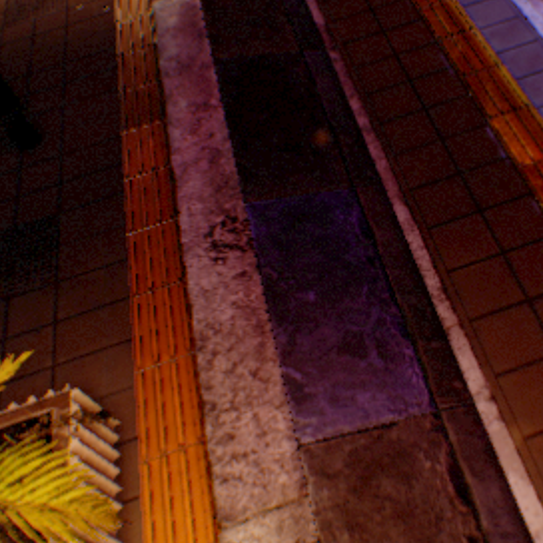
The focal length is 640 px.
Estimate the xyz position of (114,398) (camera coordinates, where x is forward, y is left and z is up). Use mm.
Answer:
(3458, 743, -638)

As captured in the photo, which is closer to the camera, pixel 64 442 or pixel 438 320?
pixel 64 442

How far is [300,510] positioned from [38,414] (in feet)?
3.85

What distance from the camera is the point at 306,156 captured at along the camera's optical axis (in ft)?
13.8

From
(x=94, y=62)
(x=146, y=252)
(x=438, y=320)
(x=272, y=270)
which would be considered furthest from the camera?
(x=94, y=62)

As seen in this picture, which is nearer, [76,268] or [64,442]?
[64,442]

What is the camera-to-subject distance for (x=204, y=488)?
2.98m

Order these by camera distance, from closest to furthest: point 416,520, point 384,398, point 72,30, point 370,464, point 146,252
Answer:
1. point 416,520
2. point 370,464
3. point 384,398
4. point 146,252
5. point 72,30

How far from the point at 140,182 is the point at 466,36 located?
260cm

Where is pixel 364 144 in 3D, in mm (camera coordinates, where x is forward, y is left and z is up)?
(4300, -653, 861)

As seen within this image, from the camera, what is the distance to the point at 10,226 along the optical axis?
454cm

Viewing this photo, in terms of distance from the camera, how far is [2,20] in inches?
251

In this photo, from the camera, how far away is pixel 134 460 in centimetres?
321

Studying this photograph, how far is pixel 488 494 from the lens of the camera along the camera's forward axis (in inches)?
105

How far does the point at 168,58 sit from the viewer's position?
5.13 meters

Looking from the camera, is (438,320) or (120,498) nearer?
(120,498)

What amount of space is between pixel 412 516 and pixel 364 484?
25 cm

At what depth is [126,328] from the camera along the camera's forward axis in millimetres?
3712

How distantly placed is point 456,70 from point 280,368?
265 centimetres

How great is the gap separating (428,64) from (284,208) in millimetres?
1723

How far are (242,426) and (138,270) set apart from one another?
1300mm

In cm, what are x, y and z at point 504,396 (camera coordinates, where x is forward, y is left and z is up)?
(294, -113, -61)

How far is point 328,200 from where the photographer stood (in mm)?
3925
